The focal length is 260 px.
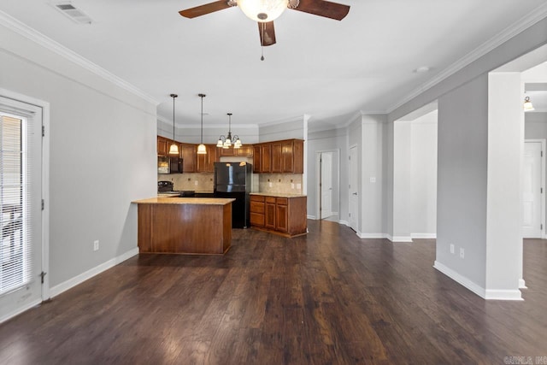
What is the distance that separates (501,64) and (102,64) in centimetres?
445

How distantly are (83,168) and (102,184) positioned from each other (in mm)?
382

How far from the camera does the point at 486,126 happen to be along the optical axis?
274 centimetres

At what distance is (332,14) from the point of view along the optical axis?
1.65 metres

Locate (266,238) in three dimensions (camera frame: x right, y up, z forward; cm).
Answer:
(-15, -117, 544)

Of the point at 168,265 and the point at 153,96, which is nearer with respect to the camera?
the point at 168,265

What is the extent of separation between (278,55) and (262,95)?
4.88 feet

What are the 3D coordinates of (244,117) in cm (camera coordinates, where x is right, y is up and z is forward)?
(-68, 154, 610)

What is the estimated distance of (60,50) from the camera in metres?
2.79

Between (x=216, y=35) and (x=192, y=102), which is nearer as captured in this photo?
(x=216, y=35)

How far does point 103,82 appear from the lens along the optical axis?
3.48 meters

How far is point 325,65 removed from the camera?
10.6 feet

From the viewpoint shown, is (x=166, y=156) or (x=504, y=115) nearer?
(x=504, y=115)

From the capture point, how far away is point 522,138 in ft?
8.96

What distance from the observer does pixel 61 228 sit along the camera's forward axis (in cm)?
288

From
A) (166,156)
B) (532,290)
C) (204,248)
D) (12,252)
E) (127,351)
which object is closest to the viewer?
(127,351)

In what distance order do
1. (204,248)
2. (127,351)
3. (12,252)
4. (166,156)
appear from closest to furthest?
1. (127,351)
2. (12,252)
3. (204,248)
4. (166,156)

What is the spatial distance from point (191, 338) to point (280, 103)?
4108 mm

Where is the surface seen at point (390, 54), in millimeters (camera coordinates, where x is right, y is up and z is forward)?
(1327, 1459, 2936)

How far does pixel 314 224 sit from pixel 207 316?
491 centimetres

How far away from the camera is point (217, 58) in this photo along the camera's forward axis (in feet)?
10.1

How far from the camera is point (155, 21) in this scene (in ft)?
7.66

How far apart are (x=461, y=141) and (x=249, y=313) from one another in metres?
3.13
